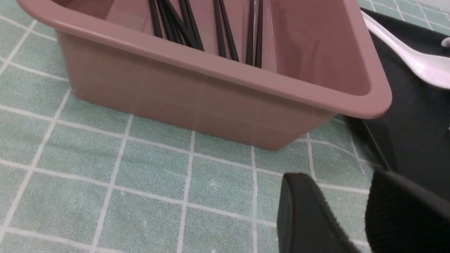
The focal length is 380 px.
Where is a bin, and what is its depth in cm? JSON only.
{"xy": [192, 63], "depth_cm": 20.0}
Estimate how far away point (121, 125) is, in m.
0.271
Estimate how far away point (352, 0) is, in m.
0.314
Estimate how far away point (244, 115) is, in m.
0.251
